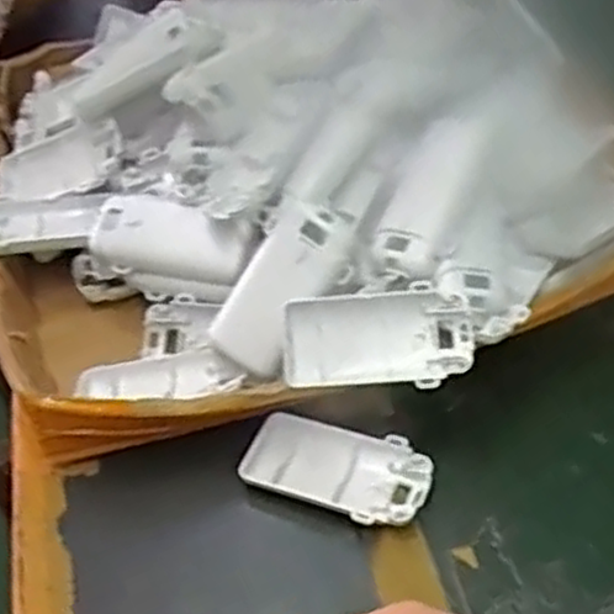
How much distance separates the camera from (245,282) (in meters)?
0.487

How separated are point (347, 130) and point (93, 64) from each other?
0.820 ft

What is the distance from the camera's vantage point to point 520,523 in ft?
1.456

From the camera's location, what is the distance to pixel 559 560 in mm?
427

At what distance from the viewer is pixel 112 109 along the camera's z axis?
578 mm

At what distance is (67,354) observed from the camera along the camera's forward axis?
1.777ft

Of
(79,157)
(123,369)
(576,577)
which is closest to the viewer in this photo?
(576,577)

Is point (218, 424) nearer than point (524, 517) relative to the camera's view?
No

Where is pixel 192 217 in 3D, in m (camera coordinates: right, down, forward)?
(-0.065, -0.051, 0.521)

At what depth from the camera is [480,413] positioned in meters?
0.500

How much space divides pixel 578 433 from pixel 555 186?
0.147 meters

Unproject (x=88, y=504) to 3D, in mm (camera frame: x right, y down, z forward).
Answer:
(-116, 105, 482)

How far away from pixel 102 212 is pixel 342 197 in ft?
0.476

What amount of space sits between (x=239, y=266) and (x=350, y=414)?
0.104 meters

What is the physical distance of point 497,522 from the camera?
0.446m

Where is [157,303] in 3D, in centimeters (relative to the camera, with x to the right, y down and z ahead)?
(-8.6, -0.2, 52.7)

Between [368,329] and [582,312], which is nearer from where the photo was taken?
[368,329]

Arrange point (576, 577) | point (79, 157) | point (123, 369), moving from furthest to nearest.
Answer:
point (79, 157) > point (123, 369) > point (576, 577)

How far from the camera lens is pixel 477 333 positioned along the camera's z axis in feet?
1.485

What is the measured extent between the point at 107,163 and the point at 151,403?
17.4cm

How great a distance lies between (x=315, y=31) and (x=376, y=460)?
0.880ft

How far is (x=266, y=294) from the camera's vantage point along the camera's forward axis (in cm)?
48.1

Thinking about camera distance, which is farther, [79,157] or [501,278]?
[79,157]
